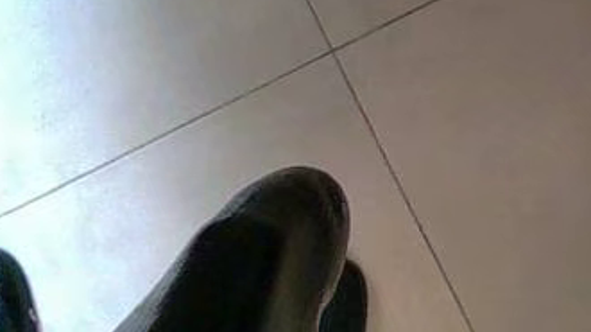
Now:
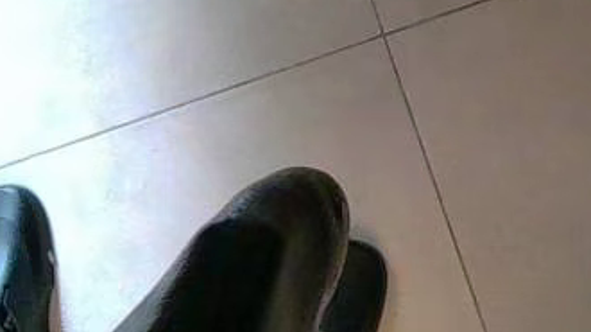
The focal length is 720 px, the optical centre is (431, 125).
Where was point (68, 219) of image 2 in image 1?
[45, 274]
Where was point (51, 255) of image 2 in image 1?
[32, 313]
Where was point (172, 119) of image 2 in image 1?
[135, 161]
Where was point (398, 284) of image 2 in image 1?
[378, 293]
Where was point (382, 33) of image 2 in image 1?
[330, 49]
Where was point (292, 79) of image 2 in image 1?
[249, 106]
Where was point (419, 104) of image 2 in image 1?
[376, 114]
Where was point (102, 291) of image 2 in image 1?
out of view
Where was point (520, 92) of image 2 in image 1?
[472, 88]
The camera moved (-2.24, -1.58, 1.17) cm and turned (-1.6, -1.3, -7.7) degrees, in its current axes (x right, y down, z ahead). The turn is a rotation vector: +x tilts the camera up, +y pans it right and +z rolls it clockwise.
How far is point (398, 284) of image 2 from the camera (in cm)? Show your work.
Same point in image 1: (378, 293)
Lens distortion: small
With the camera's turn undone = (378, 293) rotated by (1.6, 1.3, 7.7) degrees = (374, 264)
Disparity in x = 374 - 398 = -24 px
Pixels from centre = 374 - 431 = -57 px
Depth = (focal length * move right - pixels from centre * move ahead) / disparity = (720 * (-2.24) - (-57) * 1.17) / (-24) = (-1612.8 - (-66.69)) / (-24) = -1546.11 / (-24) = 64.4 cm
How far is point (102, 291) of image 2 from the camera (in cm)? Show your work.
Same point in image 1: out of view, so can't triangulate
Depth ≈ 64.2 cm
